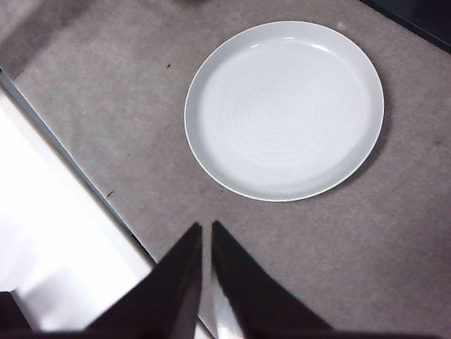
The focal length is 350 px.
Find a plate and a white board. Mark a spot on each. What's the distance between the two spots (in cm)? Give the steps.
Plate: pixel (214, 70), depth: about 37.9 cm
White board: pixel (34, 221), depth: about 38.9 cm
Offset across the image: about 25.5 cm
Depth offset = 38.9 - 37.9 = 1.0 cm
Total distance = sqrt(offset across the image^2 + depth offset^2) = sqrt(25.5^2 + 1.0^2) = 25.5 cm
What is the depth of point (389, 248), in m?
0.292
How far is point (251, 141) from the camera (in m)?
0.349
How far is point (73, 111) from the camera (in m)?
0.425
